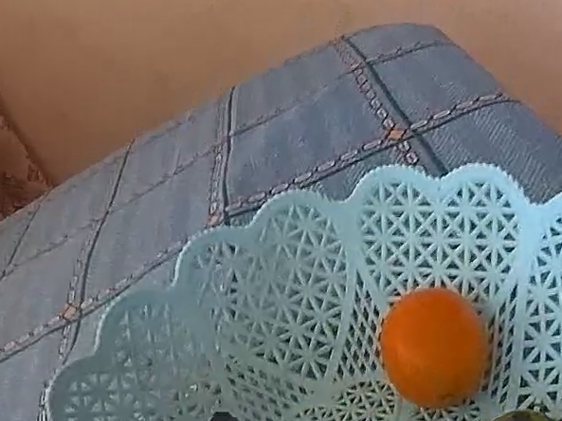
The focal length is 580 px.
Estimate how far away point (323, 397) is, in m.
0.225
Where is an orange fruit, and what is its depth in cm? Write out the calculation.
Position in the image: (433, 345)
Edge pixels: (425, 288), (442, 407)
Size in pixels = sqrt((442 - 425)^2 + (407 - 288)^2) = 120 px
Real size: about 4.1 cm
Depth = focal length * real size / size in pixels = 580 * 4.1 / 120 = 19.8 cm
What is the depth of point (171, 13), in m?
1.058
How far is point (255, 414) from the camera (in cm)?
22.6
